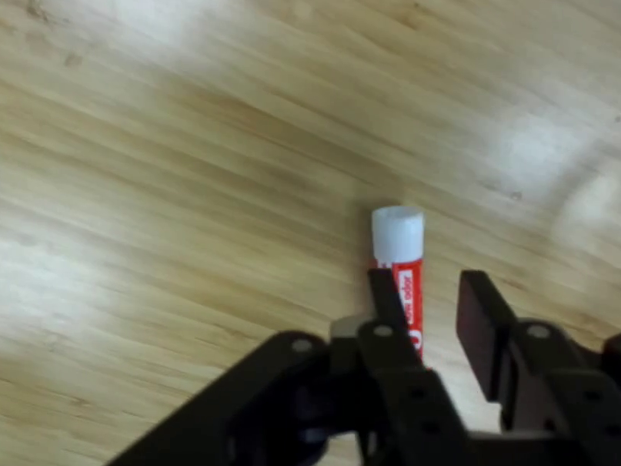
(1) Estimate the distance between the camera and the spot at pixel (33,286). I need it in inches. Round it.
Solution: 8 inches
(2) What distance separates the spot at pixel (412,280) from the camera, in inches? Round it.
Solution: 8 inches
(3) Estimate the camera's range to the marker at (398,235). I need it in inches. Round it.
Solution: 8 inches
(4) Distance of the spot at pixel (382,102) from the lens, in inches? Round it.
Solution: 8 inches
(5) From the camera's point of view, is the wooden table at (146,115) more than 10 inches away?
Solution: no
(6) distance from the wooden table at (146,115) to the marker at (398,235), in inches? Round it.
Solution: 4 inches
